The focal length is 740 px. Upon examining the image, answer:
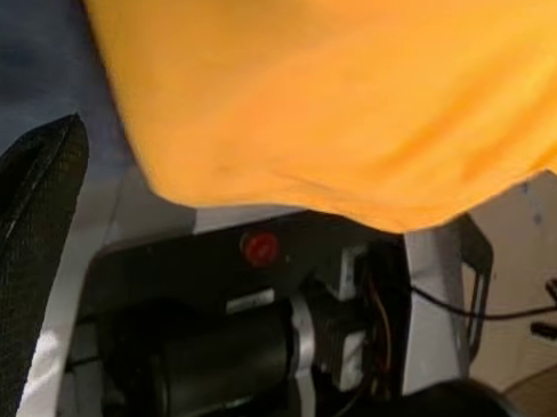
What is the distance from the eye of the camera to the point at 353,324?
2.367 ft

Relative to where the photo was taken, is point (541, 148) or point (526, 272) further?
point (526, 272)

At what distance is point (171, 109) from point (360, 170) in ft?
0.182

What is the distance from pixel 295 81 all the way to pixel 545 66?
65mm

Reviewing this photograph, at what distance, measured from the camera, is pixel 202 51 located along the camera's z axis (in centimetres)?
13.4

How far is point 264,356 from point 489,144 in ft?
1.590

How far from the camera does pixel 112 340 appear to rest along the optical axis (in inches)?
22.64

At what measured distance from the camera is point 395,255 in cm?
65.7

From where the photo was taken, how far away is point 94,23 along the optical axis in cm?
12.7

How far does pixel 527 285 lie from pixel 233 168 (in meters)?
1.041

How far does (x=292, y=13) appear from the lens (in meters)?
0.130

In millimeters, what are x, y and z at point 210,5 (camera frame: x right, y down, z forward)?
(-12, -35, 127)

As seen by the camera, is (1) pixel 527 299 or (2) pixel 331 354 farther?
(1) pixel 527 299

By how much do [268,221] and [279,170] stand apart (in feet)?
1.250

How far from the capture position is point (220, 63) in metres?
0.137

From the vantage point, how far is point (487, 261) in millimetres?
734

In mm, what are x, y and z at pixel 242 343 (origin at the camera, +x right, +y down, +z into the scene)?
(-30, 112, 629)

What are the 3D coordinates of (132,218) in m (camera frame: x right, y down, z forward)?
(-0.096, 0.006, 0.499)

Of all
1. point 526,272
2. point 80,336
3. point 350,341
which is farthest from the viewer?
point 526,272

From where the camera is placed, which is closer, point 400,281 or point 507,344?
point 400,281

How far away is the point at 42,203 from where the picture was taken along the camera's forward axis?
0.110m

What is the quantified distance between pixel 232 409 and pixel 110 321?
15.0 centimetres

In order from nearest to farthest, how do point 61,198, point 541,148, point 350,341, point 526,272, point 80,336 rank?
1. point 61,198
2. point 541,148
3. point 80,336
4. point 350,341
5. point 526,272
